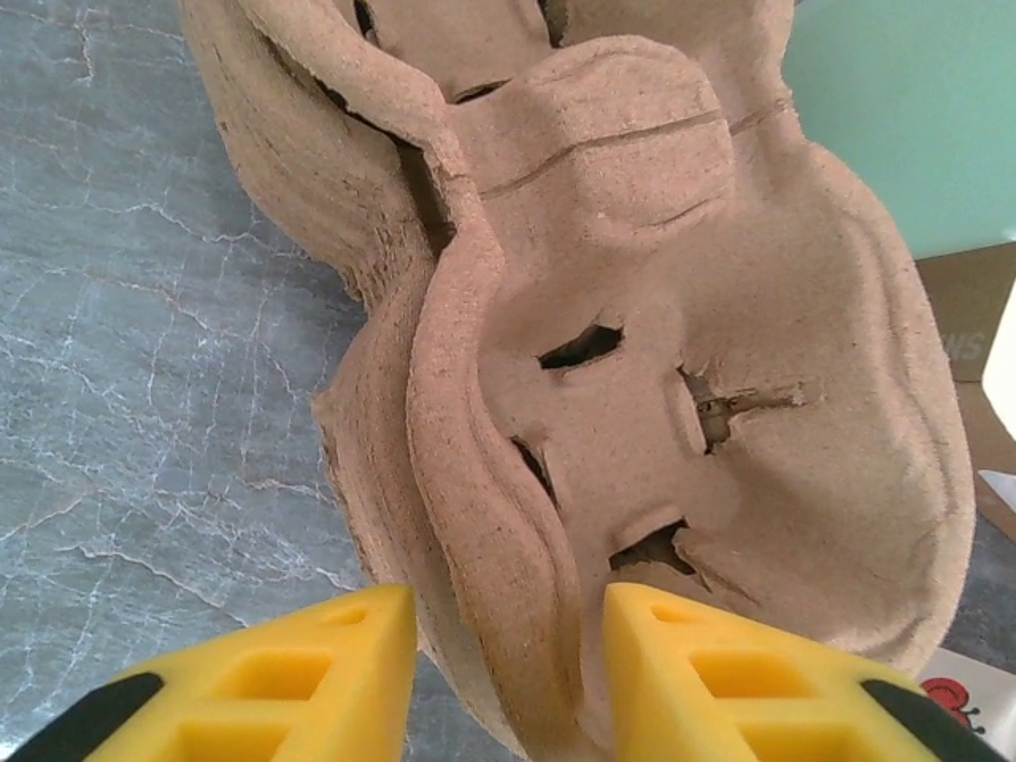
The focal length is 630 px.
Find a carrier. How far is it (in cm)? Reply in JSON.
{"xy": [667, 367], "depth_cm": 14.4}
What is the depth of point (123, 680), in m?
0.064
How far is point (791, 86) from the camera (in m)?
0.205
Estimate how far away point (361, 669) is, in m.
0.065
